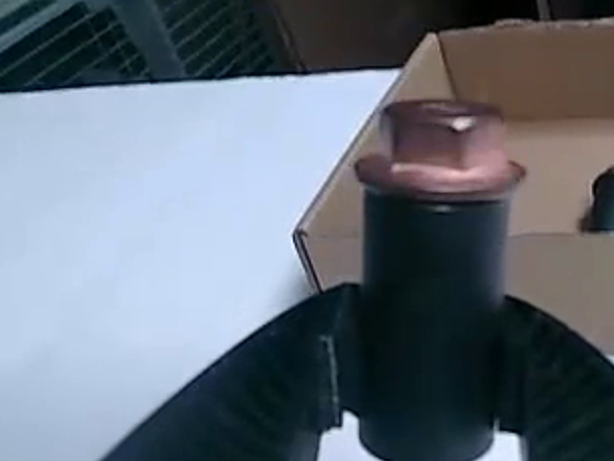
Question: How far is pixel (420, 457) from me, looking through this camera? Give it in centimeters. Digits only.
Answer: 12.8

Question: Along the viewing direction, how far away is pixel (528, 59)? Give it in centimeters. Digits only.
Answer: 39.9

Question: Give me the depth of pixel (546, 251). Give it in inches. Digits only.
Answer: 10.6

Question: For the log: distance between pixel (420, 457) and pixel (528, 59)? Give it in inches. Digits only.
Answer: 12.0

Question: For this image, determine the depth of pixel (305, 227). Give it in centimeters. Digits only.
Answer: 31.2

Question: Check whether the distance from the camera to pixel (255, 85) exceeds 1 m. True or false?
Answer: false

